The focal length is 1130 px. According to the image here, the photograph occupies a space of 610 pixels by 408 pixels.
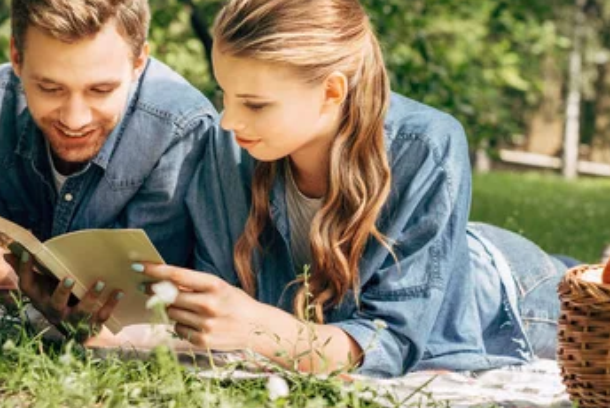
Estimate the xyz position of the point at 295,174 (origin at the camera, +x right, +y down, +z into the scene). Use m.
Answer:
(-0.03, -0.09, 3.44)

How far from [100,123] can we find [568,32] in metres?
19.6

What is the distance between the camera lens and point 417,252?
10.6ft

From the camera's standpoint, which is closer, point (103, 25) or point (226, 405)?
point (226, 405)

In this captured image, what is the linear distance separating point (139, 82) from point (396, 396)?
56.6 inches

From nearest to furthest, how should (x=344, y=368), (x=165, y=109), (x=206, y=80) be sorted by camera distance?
(x=344, y=368)
(x=165, y=109)
(x=206, y=80)

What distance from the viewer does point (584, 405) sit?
2868 millimetres

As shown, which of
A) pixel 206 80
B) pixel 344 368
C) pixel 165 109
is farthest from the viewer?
pixel 206 80

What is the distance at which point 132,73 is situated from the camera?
11.6ft

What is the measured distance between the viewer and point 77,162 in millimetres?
3663

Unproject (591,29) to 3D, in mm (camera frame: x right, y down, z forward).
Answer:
(5871, -3581, 23248)

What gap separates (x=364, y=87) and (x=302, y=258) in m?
0.59

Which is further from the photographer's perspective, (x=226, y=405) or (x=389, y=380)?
(x=389, y=380)

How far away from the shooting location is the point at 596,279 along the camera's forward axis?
3.11 m

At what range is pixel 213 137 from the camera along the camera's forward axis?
3587mm

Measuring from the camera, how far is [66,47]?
3253 millimetres

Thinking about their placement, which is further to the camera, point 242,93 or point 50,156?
point 50,156

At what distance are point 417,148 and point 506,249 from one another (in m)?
0.77

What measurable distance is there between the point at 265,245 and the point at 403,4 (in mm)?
5006

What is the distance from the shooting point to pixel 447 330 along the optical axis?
353 centimetres

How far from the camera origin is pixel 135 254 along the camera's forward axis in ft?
9.92

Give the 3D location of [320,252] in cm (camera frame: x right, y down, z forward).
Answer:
(4, 14, 324)

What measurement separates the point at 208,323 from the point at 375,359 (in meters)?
0.50
